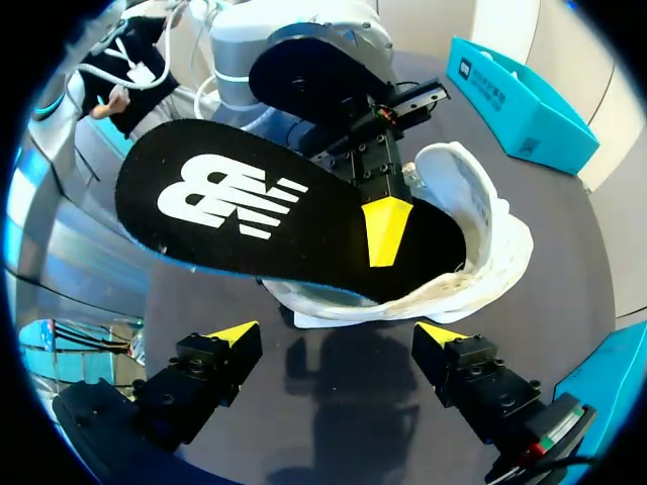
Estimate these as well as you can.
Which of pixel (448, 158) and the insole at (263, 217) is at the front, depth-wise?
the insole at (263, 217)
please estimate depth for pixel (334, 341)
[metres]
approx. 0.205 metres
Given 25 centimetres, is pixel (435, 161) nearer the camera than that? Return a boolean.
true
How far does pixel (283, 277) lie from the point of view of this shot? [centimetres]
approx. 7.9 centimetres
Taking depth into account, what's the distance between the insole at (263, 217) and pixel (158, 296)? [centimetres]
approx. 31.4 centimetres
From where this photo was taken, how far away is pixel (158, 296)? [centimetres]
approx. 23.9 centimetres
